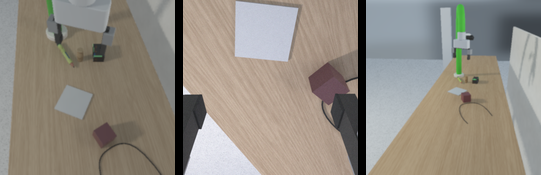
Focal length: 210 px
point [211, 128] camera range:
1896 mm.
the tile at [264, 30] camera range:
353 mm.
the block at [327, 83] camera range:
368 mm.
point [218, 154] camera range:
2143 mm.
